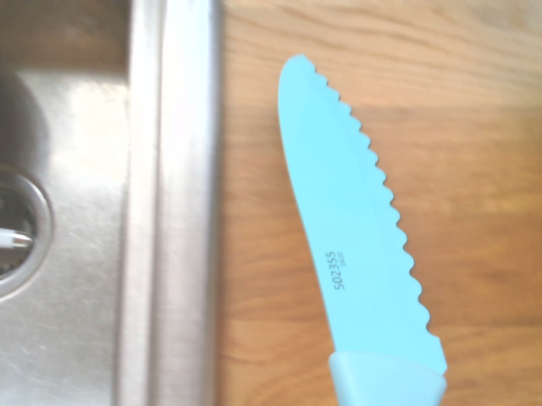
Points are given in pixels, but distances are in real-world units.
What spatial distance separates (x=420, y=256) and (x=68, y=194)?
31.6 cm

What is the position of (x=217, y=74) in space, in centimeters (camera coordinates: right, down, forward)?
(-2.6, -5.9, 24.4)

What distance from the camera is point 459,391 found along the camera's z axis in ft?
0.732

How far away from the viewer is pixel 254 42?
0.818 feet

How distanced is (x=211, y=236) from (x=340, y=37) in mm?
114

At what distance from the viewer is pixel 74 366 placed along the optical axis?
41.0cm

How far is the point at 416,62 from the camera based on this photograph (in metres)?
0.245

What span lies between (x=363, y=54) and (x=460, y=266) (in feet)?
0.355

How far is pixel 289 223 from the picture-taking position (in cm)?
23.8

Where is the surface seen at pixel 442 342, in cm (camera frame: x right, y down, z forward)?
(7.4, 6.3, 22.6)

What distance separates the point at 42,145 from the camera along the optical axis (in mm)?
444

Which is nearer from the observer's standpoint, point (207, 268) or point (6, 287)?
point (207, 268)

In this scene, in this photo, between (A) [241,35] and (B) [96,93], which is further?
(B) [96,93]

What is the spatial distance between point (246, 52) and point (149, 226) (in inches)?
3.75

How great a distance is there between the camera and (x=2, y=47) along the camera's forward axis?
454 mm

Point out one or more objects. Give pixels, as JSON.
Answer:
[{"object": "knife", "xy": [356, 236]}]

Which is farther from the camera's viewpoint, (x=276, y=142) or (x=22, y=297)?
(x=22, y=297)

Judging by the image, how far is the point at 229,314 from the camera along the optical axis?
234mm
